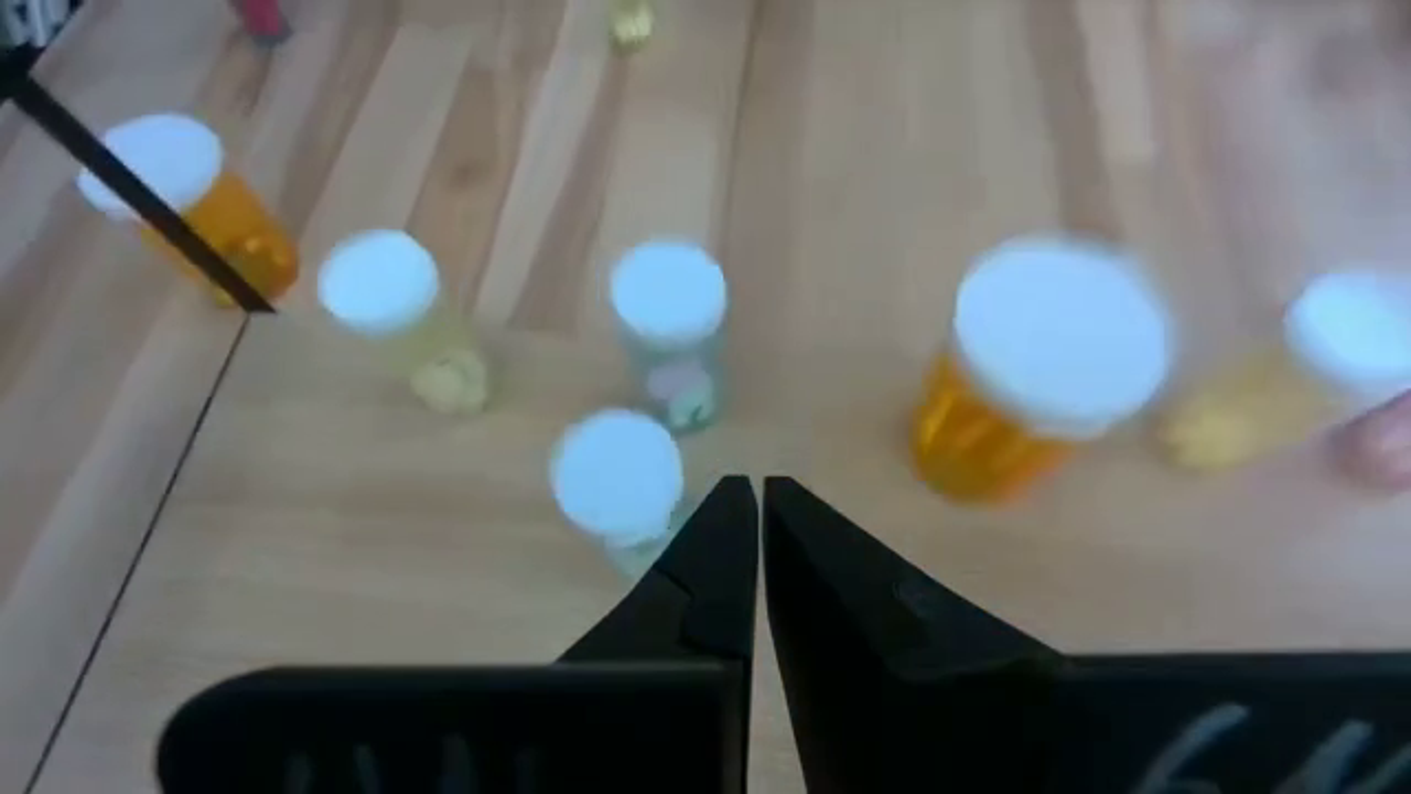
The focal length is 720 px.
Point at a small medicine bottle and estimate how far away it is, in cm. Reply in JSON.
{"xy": [380, 279], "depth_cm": 16.9}
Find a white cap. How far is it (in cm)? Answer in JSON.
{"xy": [1061, 312], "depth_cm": 15.1}
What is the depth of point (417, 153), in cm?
33.4
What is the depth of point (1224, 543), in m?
0.19
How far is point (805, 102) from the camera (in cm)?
33.8
